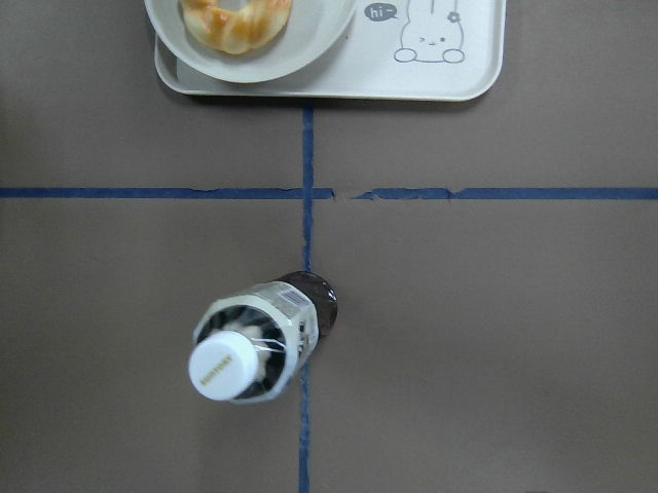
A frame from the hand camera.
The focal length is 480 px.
dist the surface at 300,40 to the surface at 502,421 (m)? Digits only. -> 0.381
Depth to the surface at 47,127, please. Answer in m. Digits only. -> 0.468
Find the real distance, not the image one, between the surface at 485,328 and the surface at 254,106. Answer in m. Digits only. -> 0.289
The surface at 300,40 is how far from the camera (m)? Digits only. -> 0.425
Estimate depth: the surface at 502,421. Answer in m. Digits only. -> 0.415
From where this photo was taken, how far away is the surface at 254,106 (m)? Digits only. -> 0.439
